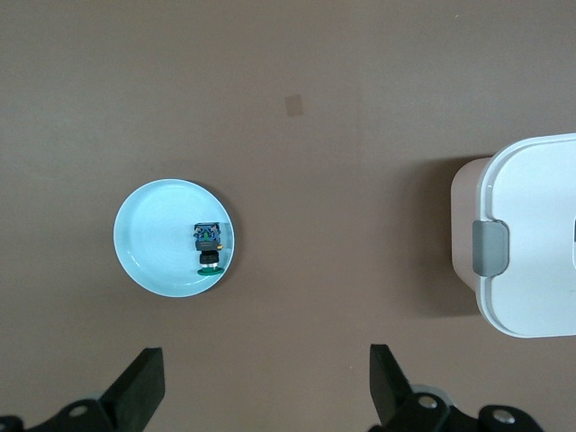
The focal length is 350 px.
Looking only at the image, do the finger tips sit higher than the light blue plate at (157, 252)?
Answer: No.
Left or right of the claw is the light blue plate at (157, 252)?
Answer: I'm going with left.
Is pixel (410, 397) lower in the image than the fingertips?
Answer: Yes.
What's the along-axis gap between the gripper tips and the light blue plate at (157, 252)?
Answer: 387 mm from the fingertips.
